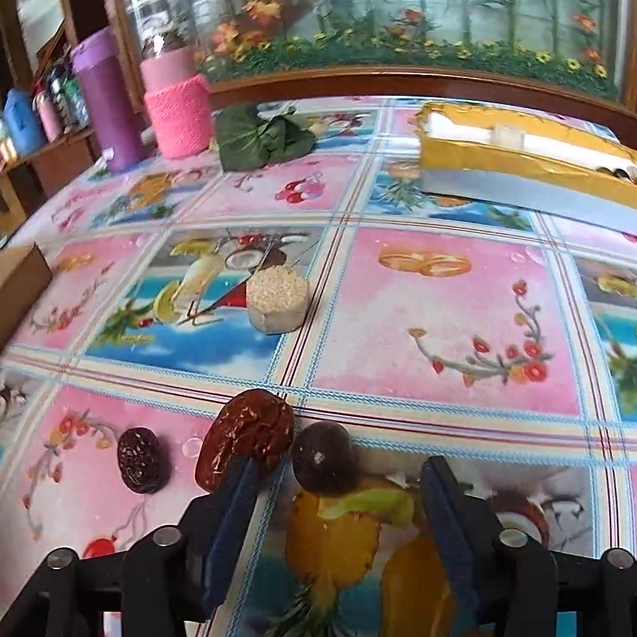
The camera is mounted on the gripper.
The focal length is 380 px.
Width across the dark round fruit @ (323, 457), please. Answer: 2.2 cm
How far apart are the dark round fruit @ (323, 457) and the purple flask @ (117, 127) in real space, point to point? Answer: 52.9 cm
The red fruit @ (96, 546) — depth? Answer: 12.1 cm
